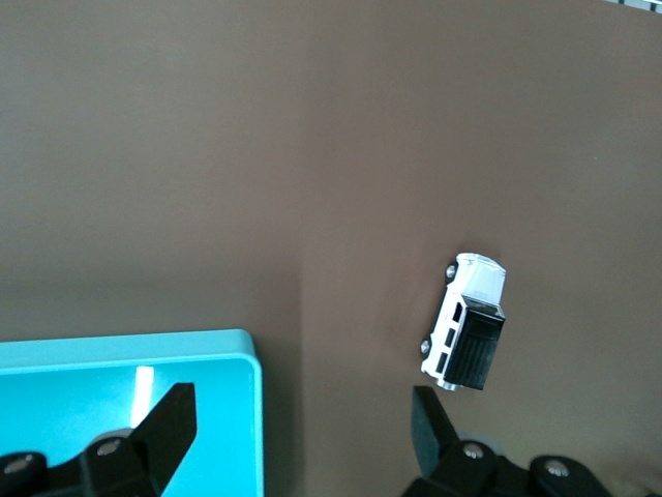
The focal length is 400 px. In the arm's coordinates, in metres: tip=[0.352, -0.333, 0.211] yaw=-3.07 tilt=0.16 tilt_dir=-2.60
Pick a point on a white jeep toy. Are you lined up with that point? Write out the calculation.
White jeep toy: at (458, 349)
Spot straight below the gripper: (287, 303)
Error right in the picture ≈ 0.151 m
Error up in the picture ≈ -0.040 m
Picture right, in the arm's axes = (cos(yaw), sin(yaw)) = (cos(-3.07), sin(-3.07)) = (-0.997, -0.072)
Picture up, in the arm's axes = (-sin(yaw), cos(yaw)) = (0.072, -0.997)
Move = error right × picture right + error up × picture up = 0.151 × (-0.997, -0.072) + (-0.040) × (0.072, -0.997) = (-0.153, 0.029) m
Target = tip + move = (0.352, -0.333) + (-0.153, 0.029) = (0.199, -0.304) m
Length of the move = √((-0.153)² + 0.029²) = 0.156 m
Lined up (within 0.02 m)? 0.156 ≥ 0.02, so no
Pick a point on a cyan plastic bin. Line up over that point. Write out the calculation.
Cyan plastic bin: at (69, 390)
Spot straight below the gripper: (287, 303)
Error right in the picture ≈ -0.195 m
Error up in the picture ≈ -0.071 m
Picture right, in the arm's axes = (cos(yaw), sin(yaw)) = (cos(-3.07), sin(-3.07)) = (-0.997, -0.072)
Picture up, in the arm's axes = (-sin(yaw), cos(yaw)) = (0.072, -0.997)
Move = error right × picture right + error up × picture up = -0.195 × (-0.997, -0.072) + (-0.071) × (0.072, -0.997) = (0.189, 0.085) m
Target = tip + move = (0.352, -0.333) + (0.189, 0.085) = (0.541, -0.248) m
Length of the move = √(0.189² + 0.085²) = 0.207 m
Lined up to begin with (within 0.02 m)? 0.207 ≥ 0.02, so no
